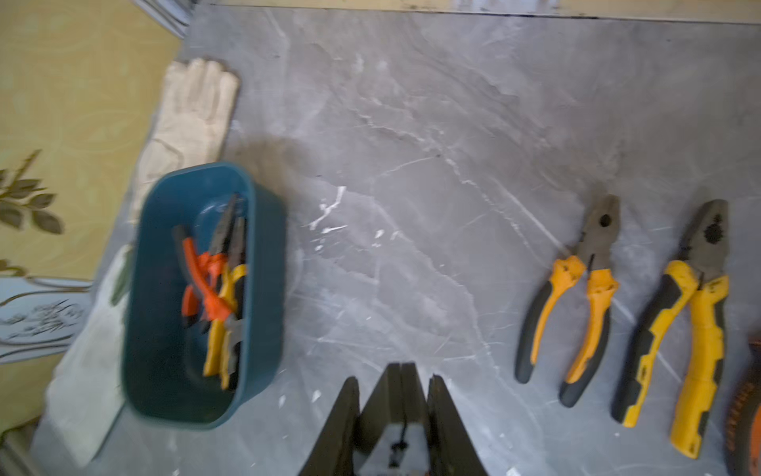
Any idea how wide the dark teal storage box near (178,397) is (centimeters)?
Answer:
17.1 centimeters
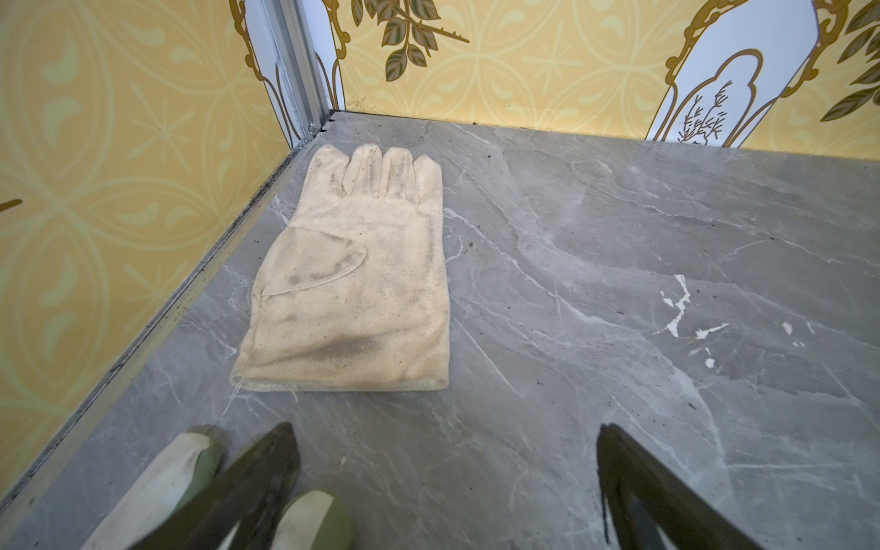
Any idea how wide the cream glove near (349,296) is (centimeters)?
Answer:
14.0 centimeters
